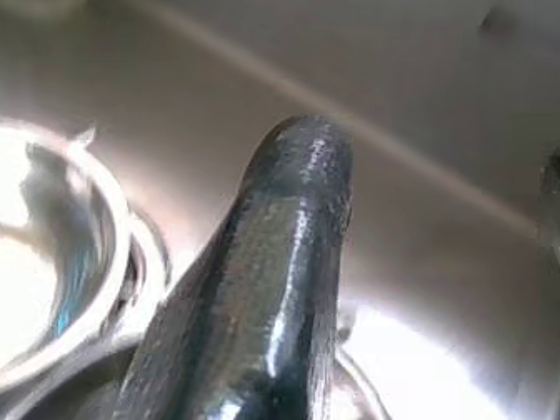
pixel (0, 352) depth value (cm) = 31.3
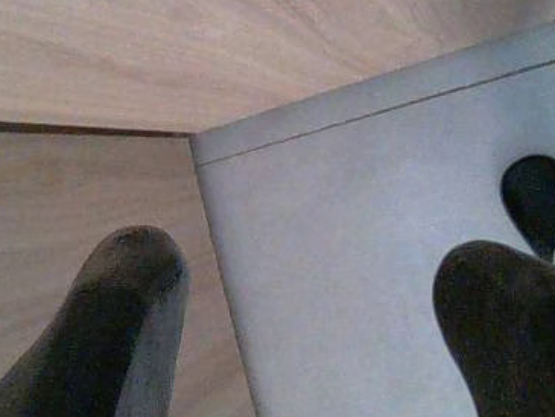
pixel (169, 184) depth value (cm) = 66.4
